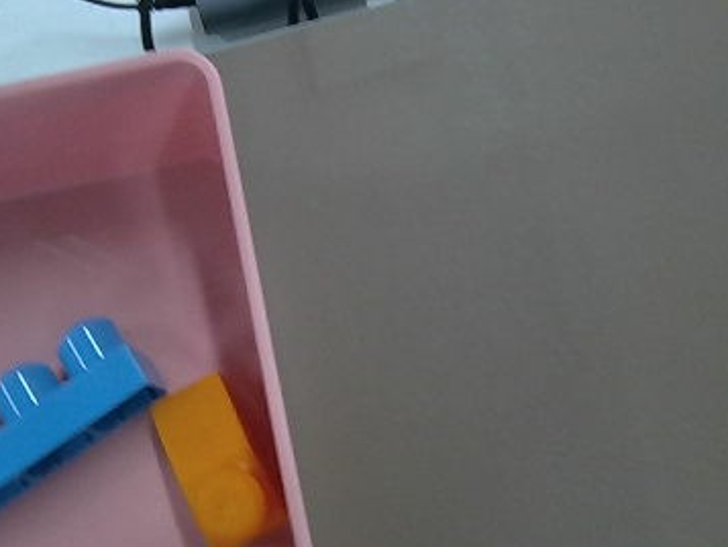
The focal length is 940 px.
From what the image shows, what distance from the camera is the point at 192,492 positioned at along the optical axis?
0.339 m

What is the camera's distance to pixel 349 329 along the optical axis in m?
0.399

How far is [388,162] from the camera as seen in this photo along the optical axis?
1.346 feet

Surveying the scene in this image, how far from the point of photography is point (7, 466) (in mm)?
356

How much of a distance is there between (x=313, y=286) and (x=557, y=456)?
4.83 inches

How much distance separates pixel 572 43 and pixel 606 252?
0.303 ft

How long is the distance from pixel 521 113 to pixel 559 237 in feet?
0.185

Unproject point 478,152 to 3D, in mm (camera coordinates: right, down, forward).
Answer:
(49, -52, 412)

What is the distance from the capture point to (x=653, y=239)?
408 mm

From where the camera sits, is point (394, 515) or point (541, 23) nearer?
point (394, 515)

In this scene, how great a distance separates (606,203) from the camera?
0.410 meters

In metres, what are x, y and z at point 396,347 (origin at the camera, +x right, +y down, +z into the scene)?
(0.014, 0.031, 0.399)

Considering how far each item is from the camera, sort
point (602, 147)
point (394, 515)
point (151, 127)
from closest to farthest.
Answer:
1. point (151, 127)
2. point (394, 515)
3. point (602, 147)

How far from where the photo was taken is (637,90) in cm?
41.7

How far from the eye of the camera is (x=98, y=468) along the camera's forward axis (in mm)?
388

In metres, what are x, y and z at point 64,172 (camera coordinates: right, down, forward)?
(-0.125, -0.042, 0.387)

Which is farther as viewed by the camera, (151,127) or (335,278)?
(335,278)

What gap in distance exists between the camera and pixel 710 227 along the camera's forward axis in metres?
0.409

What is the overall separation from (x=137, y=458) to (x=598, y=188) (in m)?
0.226

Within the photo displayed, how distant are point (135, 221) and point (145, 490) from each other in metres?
0.115

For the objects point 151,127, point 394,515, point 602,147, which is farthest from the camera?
point 602,147

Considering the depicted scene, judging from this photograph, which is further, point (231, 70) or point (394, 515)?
point (231, 70)

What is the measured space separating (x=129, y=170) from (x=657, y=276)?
0.228 metres
